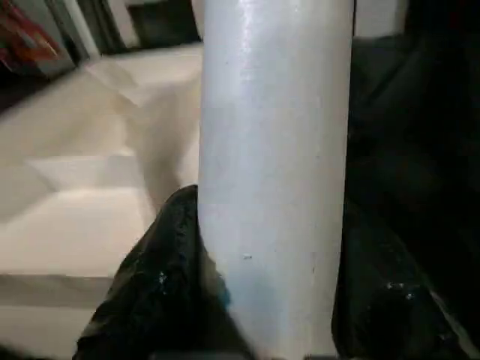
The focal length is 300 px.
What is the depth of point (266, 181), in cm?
7.1
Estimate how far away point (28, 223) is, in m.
0.24
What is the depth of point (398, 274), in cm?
6.5
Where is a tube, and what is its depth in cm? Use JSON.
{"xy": [277, 58], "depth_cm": 6.9}
